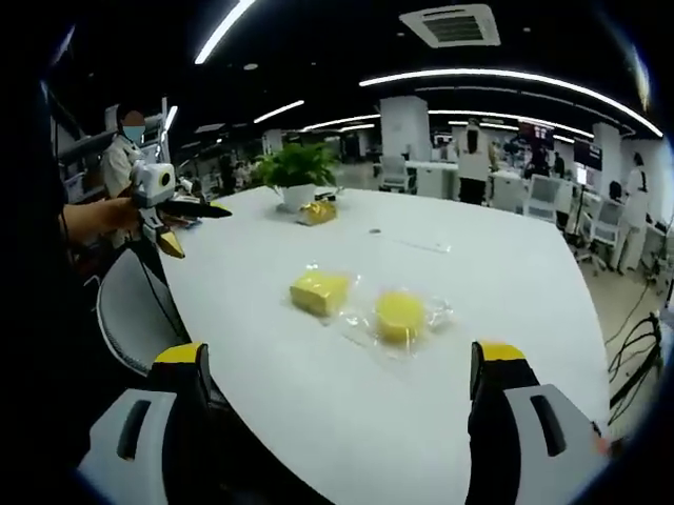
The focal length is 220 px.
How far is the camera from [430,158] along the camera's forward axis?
5033 mm

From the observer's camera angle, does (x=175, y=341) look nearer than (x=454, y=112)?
Yes

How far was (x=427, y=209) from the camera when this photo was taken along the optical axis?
0.91 meters

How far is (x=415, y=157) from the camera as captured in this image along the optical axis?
482.7 cm

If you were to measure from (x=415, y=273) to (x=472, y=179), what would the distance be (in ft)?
8.27

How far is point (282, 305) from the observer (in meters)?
0.41

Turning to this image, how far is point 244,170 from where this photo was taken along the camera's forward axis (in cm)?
459.8

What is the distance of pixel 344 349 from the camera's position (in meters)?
0.31

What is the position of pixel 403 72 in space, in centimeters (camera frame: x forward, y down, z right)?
(289.5, -313.7, 114.8)

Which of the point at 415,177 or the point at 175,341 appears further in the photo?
the point at 415,177

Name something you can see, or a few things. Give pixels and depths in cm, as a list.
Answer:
- square block [319, 290]: 38.1 cm
- round block [401, 315]: 30.8 cm

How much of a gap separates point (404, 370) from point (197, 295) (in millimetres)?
478

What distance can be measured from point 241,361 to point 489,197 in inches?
124.50

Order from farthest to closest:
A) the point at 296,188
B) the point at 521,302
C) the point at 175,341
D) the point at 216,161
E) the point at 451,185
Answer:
the point at 216,161 → the point at 451,185 → the point at 296,188 → the point at 521,302 → the point at 175,341

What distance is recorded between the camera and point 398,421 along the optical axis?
19.3 cm

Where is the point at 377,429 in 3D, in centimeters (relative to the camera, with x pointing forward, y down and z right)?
(18.6, 20.3, 4.3)

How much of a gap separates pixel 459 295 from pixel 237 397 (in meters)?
0.42

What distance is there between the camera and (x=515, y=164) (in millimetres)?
3938
